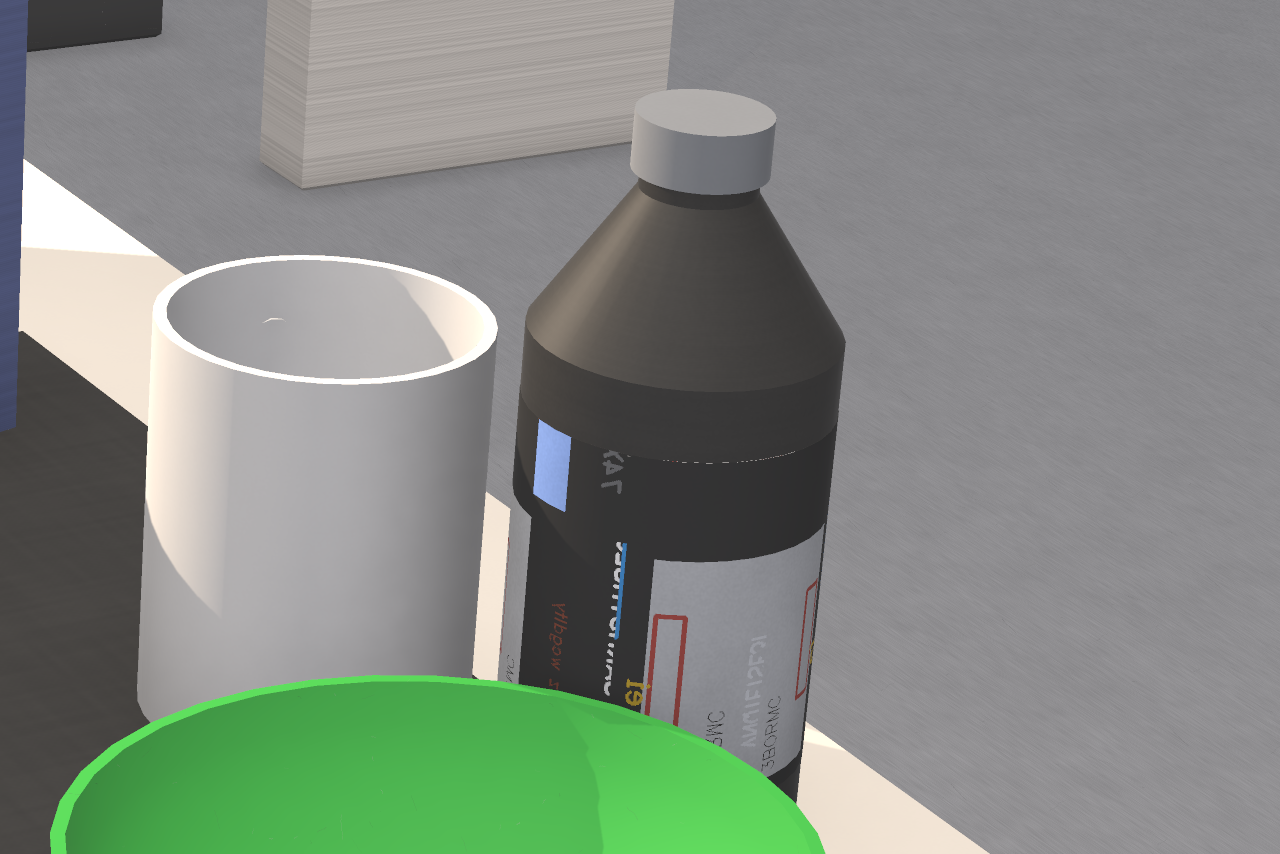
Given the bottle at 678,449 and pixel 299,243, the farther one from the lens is pixel 299,243.
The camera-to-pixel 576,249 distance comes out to 3.72 m.
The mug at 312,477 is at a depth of 0.98 m.
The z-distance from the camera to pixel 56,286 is 1.27 m.
